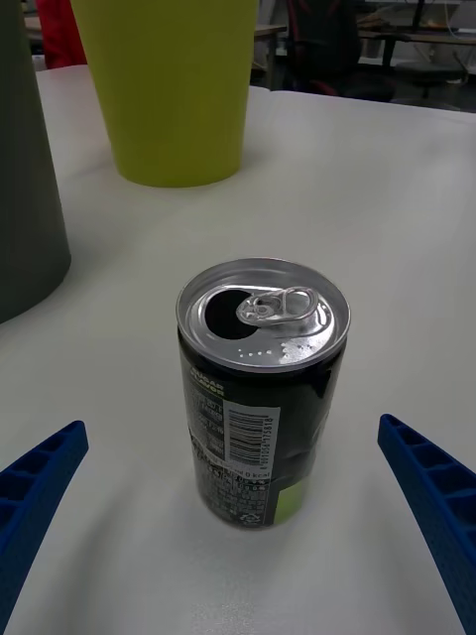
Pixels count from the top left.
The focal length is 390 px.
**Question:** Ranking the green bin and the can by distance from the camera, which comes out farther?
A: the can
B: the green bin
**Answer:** B

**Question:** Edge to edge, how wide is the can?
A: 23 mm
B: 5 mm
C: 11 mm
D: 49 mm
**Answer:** D

